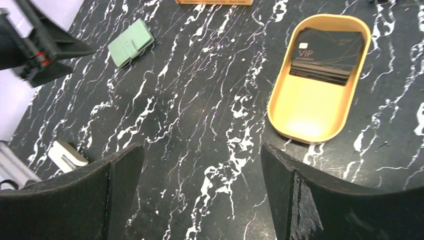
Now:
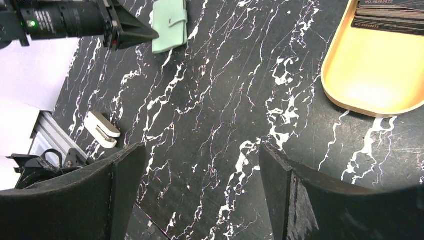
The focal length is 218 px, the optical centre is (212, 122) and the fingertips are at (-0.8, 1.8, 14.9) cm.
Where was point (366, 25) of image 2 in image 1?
[299, 73]
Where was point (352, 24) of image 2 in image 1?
[289, 72]
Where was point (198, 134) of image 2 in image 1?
[166, 161]
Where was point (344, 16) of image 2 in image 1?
[282, 66]
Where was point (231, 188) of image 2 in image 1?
[197, 210]
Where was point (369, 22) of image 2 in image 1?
[300, 71]
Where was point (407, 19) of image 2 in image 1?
[324, 72]
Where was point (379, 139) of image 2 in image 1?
[313, 161]
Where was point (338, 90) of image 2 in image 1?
[281, 123]
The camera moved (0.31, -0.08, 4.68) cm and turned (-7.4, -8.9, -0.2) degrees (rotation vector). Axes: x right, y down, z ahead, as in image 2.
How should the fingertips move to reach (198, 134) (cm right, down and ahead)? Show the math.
In image 1: (166, 161)
Lens distortion: small
Corrected for the turn = (166, 161) rotated by (7.4, 8.9, 0.2) degrees = (201, 132)
Parallax in x = 201 - 198 = 3 px, too small to triangulate
Estimated depth ≈ 37.0 cm
Right of the camera = (x - centre x) * depth / focal length = (198 - 212) * 37.0 / 218 = -2.4 cm
Down from the camera = (y - centre y) * depth / focal length = (134 - 122) * 37.0 / 218 = 2.0 cm
Offset = (right, down, depth) - fingertips = (-2.4, 2.0, 37.0) - (-0.8, 1.8, 14.9) = (-1.6, 0.2, 22.1) cm
Between the fingers? no
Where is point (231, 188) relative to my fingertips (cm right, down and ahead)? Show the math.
In image 1: (197, 210)
Lens distortion: small
Corrected for the turn = (197, 210) rotated by (7.4, 8.9, 0.2) degrees = (231, 179)
Parallax in y = 179 - 188 = -9 px, too small to triangulate
Estimated depth ≈ 32.9 cm
Right of the camera = (x - centre x) * depth / focal length = (231 - 212) * 32.9 / 218 = 2.9 cm
Down from the camera = (y - centre y) * depth / focal length = (188 - 122) * 32.9 / 218 = 10.0 cm
Offset = (right, down, depth) - fingertips = (2.9, 10.0, 32.9) - (-0.8, 1.8, 14.9) = (3.7, 8.2, 18.0) cm
Between the fingers? no
